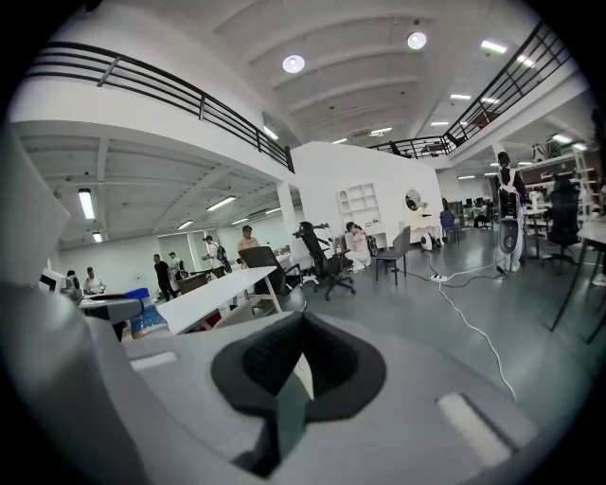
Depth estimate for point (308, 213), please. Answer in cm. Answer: About 427.9 cm.
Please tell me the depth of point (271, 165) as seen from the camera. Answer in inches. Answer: About 121.3 in.
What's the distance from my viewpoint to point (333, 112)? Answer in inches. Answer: About 207.5 in.
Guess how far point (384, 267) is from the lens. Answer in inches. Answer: About 103.6 in.
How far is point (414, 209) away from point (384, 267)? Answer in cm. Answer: About 208.6 cm.
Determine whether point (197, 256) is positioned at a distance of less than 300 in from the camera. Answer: Yes.
